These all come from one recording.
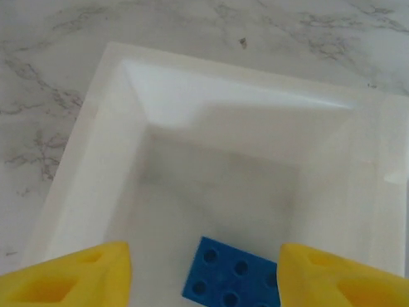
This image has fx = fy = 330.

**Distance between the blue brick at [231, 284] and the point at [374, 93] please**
Roughly 11.0 centimetres.

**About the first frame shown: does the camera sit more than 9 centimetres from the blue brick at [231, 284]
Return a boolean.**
True

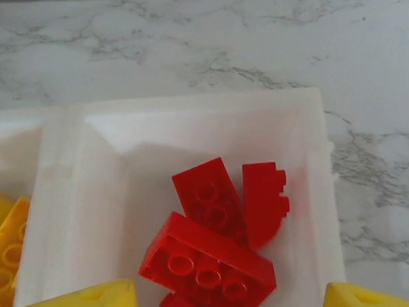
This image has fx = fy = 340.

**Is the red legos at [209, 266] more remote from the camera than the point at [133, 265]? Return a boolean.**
False

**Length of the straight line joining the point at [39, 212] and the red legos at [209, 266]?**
Roughly 8.0 centimetres.

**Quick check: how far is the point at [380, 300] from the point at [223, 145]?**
Roughly 12.3 centimetres.

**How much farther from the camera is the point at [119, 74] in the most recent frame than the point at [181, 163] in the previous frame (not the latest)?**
6.6 centimetres.

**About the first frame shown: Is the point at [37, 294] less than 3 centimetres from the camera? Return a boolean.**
False

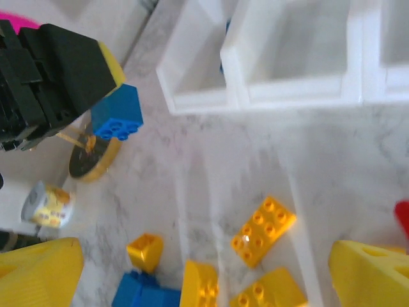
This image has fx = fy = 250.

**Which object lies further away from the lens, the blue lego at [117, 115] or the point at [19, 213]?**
The point at [19, 213].

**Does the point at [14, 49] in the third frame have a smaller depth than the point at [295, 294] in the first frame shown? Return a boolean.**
False

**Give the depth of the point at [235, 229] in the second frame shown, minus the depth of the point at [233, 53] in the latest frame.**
-7.5 centimetres.

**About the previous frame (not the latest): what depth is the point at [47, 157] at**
Roughly 15.7 centimetres.

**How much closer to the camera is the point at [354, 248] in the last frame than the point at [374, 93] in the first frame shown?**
5.4 centimetres.

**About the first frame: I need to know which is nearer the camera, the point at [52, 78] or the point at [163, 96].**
The point at [163, 96].

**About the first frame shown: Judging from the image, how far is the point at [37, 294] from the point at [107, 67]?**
Roughly 9.7 centimetres.

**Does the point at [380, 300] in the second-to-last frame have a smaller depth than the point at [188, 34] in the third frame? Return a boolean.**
True

